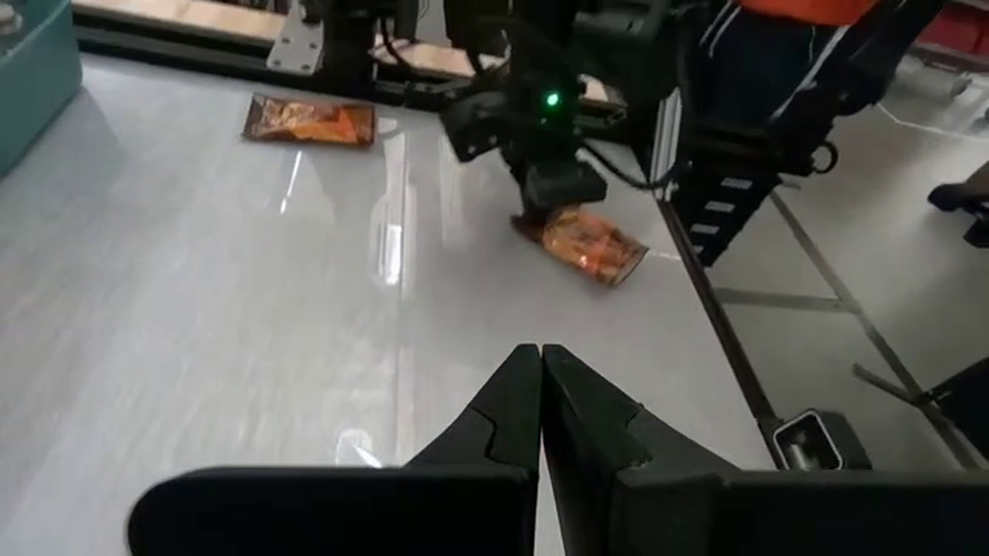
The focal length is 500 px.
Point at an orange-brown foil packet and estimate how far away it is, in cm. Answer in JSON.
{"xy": [283, 121], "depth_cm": 49.9}
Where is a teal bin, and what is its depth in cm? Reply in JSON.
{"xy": [39, 48], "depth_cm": 39.2}
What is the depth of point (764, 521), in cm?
3.5
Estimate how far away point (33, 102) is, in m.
0.40
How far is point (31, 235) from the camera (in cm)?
35.2
